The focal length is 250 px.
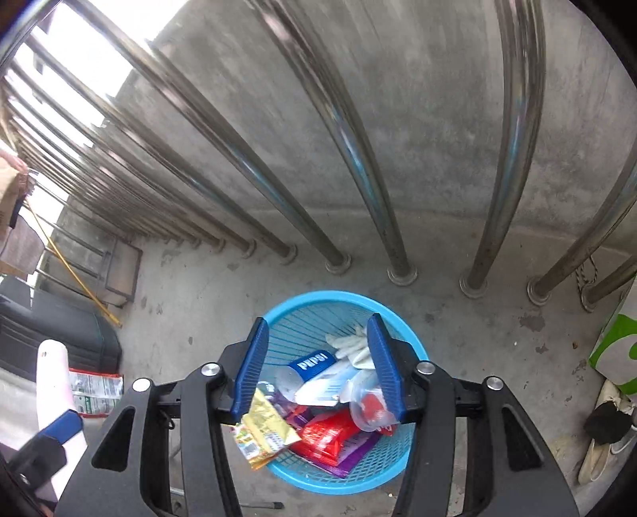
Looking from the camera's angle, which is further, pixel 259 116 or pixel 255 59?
pixel 259 116

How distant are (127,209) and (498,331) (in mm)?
1482

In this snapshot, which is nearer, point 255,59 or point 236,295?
point 255,59

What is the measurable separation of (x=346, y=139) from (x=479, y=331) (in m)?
0.388

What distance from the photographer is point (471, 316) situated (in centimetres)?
38.1

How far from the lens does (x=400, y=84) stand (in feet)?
0.984

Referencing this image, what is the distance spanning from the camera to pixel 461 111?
0.302 meters

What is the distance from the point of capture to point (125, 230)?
3.994 ft

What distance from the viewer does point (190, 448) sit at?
1.43 inches

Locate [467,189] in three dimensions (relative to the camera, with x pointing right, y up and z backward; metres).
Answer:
(0.327, 0.158, -0.448)

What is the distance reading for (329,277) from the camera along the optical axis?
1.802 ft

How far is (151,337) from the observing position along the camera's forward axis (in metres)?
0.781

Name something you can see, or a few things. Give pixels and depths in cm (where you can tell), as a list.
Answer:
- Pepsi carton (315, 364): 30.3 cm
- clear plastic cup (368, 410)

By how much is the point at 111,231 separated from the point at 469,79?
1901 mm

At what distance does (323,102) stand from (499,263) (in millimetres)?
426

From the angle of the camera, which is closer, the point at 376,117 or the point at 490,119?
the point at 490,119

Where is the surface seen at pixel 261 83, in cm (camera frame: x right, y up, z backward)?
(-10.5, 33.2, -36.0)

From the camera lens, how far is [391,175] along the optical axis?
507 mm
